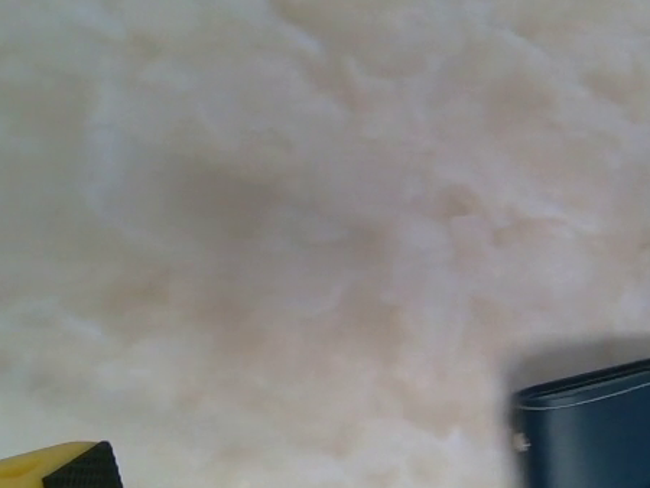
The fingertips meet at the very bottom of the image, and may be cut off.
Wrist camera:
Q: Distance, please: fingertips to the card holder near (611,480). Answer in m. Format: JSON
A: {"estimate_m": 0.138}
